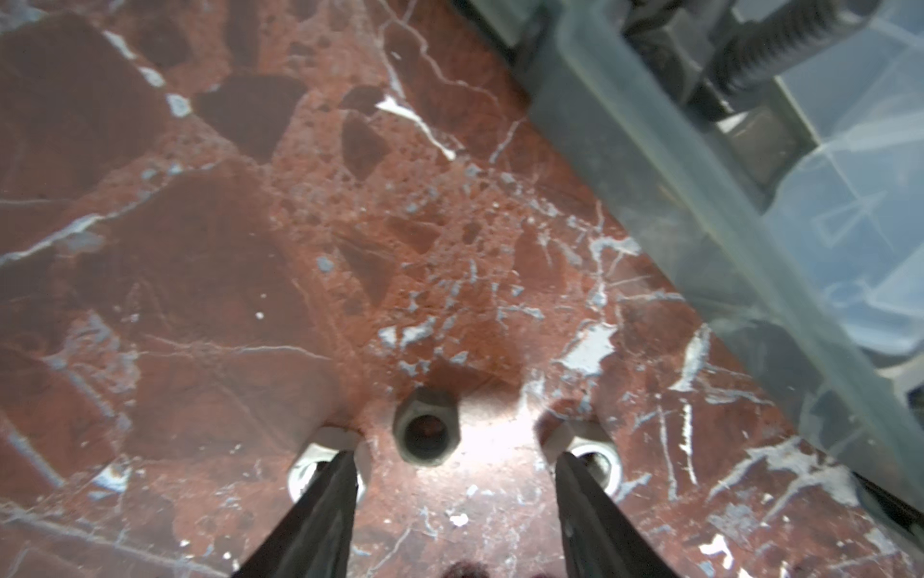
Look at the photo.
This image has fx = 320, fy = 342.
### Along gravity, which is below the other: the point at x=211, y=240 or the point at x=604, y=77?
The point at x=211, y=240.

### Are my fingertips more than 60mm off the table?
No.

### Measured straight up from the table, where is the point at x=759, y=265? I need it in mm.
About 48mm.

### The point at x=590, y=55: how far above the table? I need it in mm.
About 47mm.

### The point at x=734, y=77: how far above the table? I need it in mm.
About 15mm.

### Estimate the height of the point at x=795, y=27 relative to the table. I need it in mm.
About 29mm.

